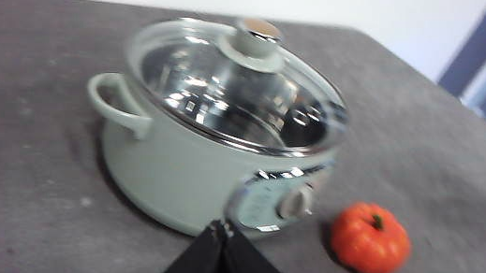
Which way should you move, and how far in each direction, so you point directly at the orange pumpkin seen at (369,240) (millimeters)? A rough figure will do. 154 right, then 174 down
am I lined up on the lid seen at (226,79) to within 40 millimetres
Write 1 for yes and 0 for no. 1
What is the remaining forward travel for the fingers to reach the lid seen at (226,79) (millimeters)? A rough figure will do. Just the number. 341
